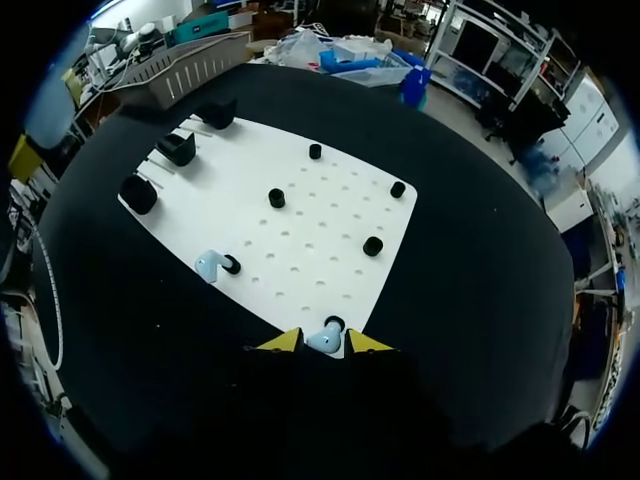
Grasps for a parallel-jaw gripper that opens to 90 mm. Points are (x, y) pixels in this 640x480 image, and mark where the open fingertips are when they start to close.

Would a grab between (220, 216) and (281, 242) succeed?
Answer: No

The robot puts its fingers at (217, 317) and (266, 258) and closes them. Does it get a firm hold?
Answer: No

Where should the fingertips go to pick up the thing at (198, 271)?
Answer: [[192, 254], [260, 291]]

